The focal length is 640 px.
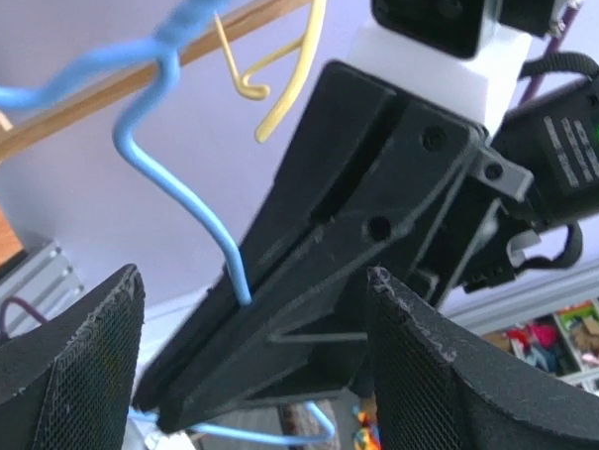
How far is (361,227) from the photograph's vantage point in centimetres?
19.2

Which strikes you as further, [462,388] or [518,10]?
[518,10]

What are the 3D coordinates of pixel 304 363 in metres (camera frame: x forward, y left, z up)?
(0.215, -0.001, -0.046)

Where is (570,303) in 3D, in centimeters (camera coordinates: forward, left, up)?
(75.6, -30.7, -8.9)

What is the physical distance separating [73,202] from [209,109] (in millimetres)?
221

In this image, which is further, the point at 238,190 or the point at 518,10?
the point at 238,190

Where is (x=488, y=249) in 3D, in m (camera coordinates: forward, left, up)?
(0.320, -0.091, -0.012)

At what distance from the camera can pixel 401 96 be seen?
0.679 ft

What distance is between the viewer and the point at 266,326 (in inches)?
7.01

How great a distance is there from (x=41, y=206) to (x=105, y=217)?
0.087m

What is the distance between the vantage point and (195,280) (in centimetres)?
83.0

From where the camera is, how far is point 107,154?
2.544 feet

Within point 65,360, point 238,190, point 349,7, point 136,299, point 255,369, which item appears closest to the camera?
point 65,360

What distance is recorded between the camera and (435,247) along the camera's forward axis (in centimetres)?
22.3

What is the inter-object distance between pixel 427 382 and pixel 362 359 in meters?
0.125

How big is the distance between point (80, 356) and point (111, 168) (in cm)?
72.0

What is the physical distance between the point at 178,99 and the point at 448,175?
0.596 meters

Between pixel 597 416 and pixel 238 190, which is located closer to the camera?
pixel 597 416

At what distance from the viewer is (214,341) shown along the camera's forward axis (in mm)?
175

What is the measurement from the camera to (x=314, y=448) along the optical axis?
1837 mm

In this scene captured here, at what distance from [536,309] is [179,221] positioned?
1.434ft

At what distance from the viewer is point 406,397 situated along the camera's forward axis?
0.367 ft

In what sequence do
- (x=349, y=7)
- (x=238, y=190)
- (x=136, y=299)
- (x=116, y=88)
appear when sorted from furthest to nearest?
(x=238, y=190)
(x=349, y=7)
(x=116, y=88)
(x=136, y=299)
